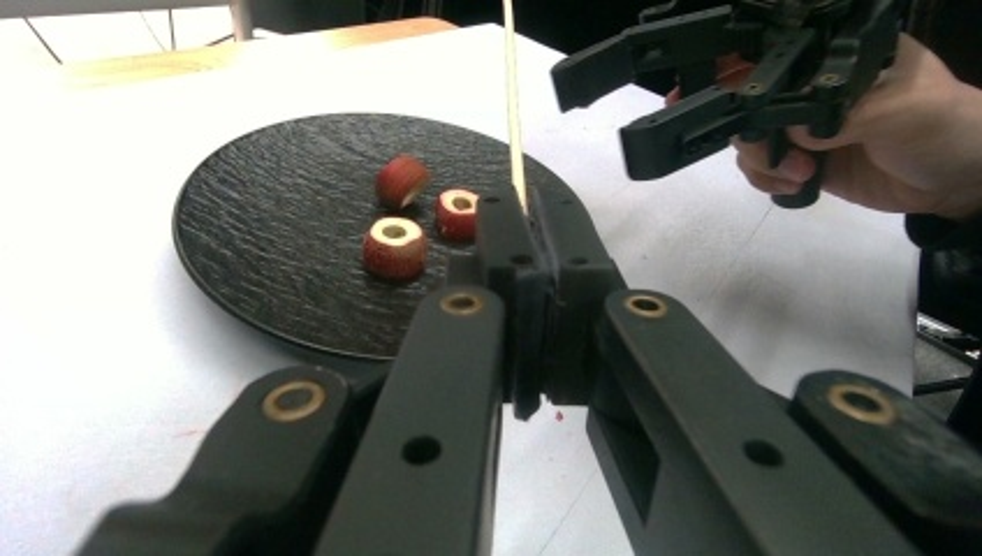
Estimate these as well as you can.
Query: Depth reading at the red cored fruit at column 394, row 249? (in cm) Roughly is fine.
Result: 23
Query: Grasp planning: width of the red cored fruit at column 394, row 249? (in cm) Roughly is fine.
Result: 3
